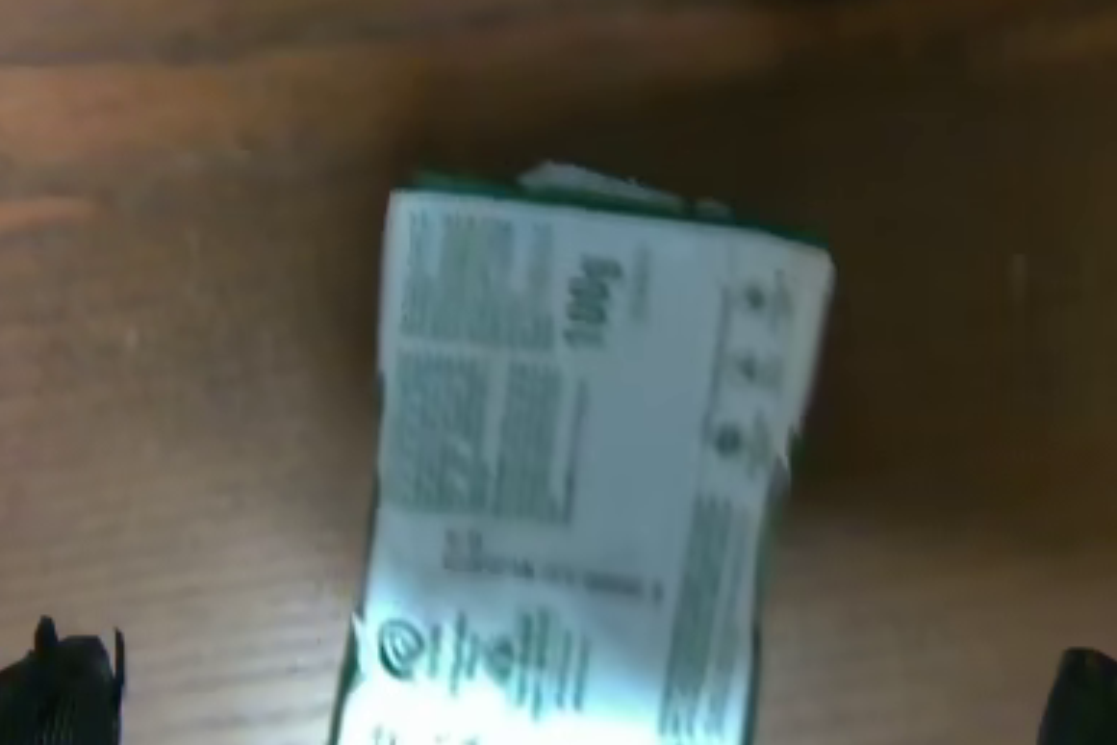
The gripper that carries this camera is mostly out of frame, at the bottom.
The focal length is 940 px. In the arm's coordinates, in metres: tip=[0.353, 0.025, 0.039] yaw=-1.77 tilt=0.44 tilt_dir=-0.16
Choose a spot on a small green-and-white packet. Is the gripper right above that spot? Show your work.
Small green-and-white packet: at (572, 526)
Where the gripper would land: (580, 658)
Gap right in the picture ~ -0.001 m
Gap up in the picture ~ 0.016 m
Picture right, in the arm's axes = (cos(yaw), sin(yaw)) = (cos(-1.77), sin(-1.77)) = (-0.198, -0.980)
Picture up, in the arm's axes = (-sin(yaw), cos(yaw)) = (0.980, -0.198)
Move = gap right * picture right + gap up * picture up = -0.001 * (-0.198, -0.980) + 0.016 * (0.980, -0.198) = (0.016, -0.002) m
Target = tip + move = (0.353, 0.025) + (0.016, -0.002) = (0.369, 0.023) m
Distance to move = sqrt(0.016**2 + (-0.002)**2) = 0.016 m
Lined up (within 0.02 m)? 0.016 < 0.02, so yes
